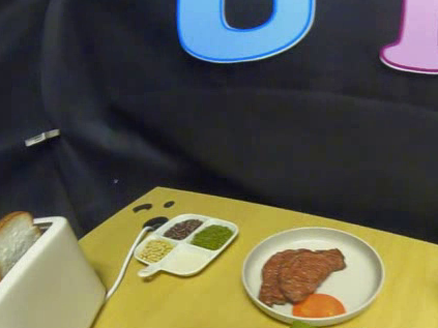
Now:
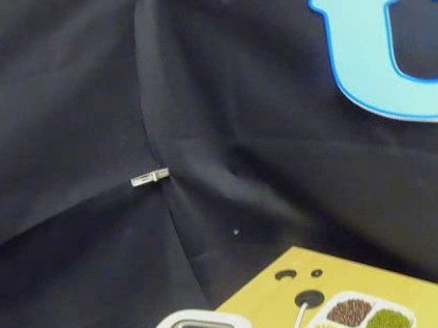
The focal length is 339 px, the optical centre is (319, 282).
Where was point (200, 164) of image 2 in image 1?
[85, 123]
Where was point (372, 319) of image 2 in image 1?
[199, 232]
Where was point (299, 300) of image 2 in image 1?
[146, 225]
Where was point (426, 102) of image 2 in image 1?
[245, 47]
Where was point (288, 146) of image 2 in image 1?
[148, 98]
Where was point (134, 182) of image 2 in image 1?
[27, 142]
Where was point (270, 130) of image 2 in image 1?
[136, 87]
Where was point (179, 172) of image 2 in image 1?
[68, 132]
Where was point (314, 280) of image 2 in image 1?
[164, 210]
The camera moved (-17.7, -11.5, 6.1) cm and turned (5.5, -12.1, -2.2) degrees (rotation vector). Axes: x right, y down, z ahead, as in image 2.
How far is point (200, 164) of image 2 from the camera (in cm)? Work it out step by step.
Match in image 1: (85, 123)
Lens distortion: too large to triangulate
Depth by eye: about 81.0 cm
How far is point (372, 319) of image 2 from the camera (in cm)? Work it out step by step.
Match in image 1: (199, 232)
Lens distortion: too large to triangulate
Depth by eye: about 56.0 cm
